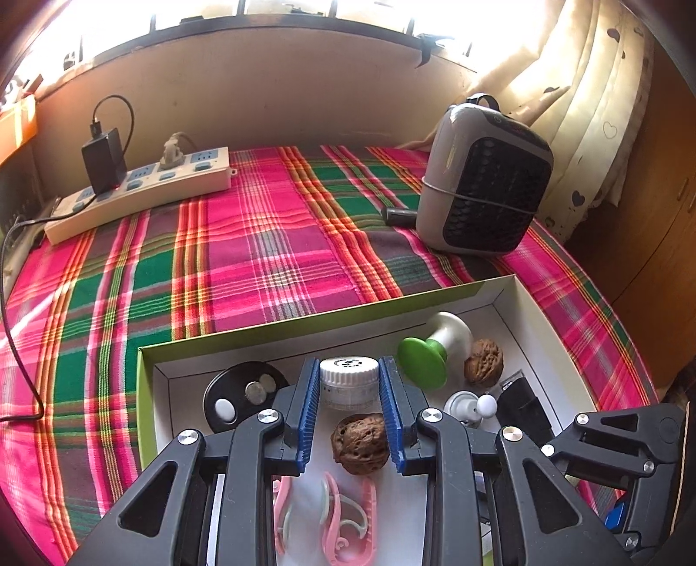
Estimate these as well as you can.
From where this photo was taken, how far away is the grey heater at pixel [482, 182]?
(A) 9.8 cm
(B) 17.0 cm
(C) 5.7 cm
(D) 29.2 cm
B

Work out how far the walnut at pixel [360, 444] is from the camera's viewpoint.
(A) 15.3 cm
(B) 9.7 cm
B

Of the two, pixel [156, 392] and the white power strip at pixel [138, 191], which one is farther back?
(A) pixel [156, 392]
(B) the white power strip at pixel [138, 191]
B

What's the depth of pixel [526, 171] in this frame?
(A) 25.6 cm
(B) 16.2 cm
B

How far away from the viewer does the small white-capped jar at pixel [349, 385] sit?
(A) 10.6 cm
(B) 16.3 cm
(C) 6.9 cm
A

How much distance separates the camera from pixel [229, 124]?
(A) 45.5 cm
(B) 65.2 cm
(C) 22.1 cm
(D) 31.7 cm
D

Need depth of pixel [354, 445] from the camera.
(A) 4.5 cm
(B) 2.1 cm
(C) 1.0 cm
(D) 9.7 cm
D

